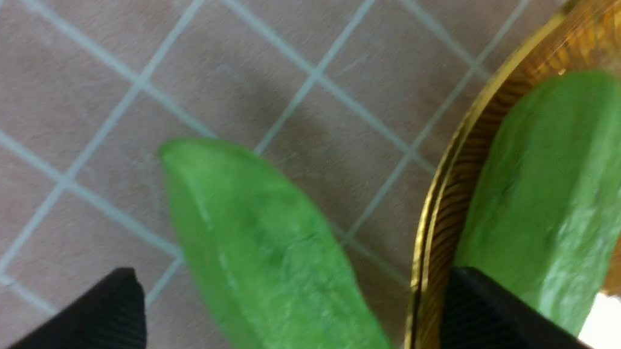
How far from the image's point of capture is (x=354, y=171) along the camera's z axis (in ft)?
0.69

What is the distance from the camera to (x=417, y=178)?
0.709ft

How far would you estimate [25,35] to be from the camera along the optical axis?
18.1 cm

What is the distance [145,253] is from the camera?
0.20 m

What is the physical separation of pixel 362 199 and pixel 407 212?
1.9 cm

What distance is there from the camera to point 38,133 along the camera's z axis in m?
0.19

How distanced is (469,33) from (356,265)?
99mm

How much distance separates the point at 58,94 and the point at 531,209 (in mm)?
161

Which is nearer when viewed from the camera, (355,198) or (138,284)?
(138,284)

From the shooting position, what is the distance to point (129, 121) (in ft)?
0.63

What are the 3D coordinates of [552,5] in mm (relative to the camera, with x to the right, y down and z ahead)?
(90, -63, 208)

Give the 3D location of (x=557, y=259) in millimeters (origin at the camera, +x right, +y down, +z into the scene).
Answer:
(74, 25, 168)

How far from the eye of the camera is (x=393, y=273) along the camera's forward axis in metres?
0.23

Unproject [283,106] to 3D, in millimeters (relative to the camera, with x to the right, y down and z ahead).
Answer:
(-10, -25, 200)

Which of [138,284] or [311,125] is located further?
[311,125]

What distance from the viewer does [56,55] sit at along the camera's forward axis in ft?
0.60

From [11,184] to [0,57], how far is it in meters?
0.04

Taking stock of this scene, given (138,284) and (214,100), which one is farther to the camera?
(214,100)

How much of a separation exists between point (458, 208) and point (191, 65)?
4.17 inches

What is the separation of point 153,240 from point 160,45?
0.07 metres

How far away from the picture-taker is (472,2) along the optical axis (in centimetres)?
20.4
